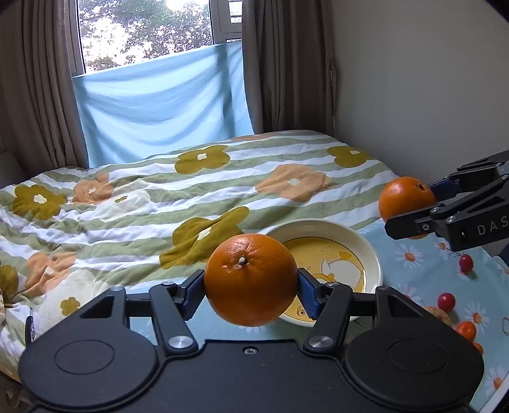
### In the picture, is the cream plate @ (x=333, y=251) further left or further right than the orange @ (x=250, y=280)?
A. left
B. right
B

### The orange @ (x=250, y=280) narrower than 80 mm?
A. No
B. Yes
B

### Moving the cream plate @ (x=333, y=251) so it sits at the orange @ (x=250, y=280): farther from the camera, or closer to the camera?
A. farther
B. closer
B

